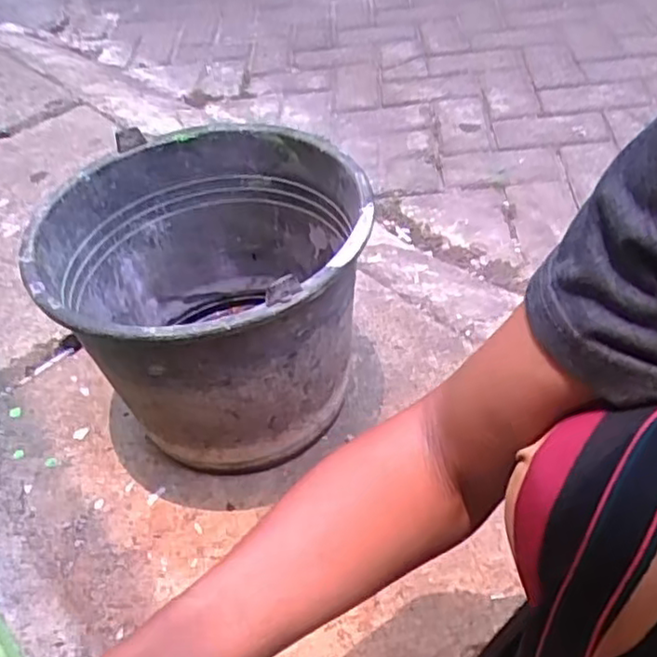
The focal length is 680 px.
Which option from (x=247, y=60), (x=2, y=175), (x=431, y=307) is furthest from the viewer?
(x=247, y=60)

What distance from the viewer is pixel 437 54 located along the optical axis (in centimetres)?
171.7

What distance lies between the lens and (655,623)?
209 millimetres

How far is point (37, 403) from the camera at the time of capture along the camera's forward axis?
806 mm

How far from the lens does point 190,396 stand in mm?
580

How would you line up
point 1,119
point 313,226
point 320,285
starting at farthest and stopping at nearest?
1. point 1,119
2. point 313,226
3. point 320,285

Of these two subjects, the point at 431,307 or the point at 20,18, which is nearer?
the point at 431,307

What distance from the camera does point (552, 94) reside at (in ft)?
4.704

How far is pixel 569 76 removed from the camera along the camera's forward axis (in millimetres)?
1486

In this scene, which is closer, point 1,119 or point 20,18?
point 1,119

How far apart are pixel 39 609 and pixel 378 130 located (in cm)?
112.3

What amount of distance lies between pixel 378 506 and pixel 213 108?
4.752 ft

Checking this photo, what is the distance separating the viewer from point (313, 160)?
0.662 m

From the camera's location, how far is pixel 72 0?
216.7 centimetres

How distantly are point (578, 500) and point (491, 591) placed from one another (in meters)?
0.403

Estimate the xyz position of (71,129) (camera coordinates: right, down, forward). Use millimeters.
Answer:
(-505, -390, 1324)

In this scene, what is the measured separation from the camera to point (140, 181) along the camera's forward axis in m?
0.732

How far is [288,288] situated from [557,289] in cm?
27.7

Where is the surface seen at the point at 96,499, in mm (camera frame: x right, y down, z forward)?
(-241, 177, 700)

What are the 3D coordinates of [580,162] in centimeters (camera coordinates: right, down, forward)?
(46.4, -30.6, 124.5)

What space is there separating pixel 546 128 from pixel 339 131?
0.435 meters

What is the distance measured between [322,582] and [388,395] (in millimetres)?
447

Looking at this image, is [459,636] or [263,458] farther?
[263,458]
